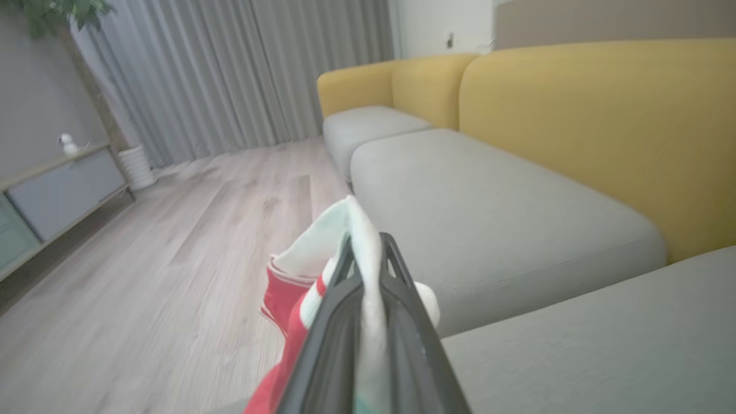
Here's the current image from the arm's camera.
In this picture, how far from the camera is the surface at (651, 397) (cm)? The depth is 27.1 cm.
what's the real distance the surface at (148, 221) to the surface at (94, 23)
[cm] 161.3 cm or so.
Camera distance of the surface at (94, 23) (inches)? 81.5 in from the camera.
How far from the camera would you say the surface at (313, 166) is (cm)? 238.8 cm or so.
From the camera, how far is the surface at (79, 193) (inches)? Somewhere near 69.3 in.
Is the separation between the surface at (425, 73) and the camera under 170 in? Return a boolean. True
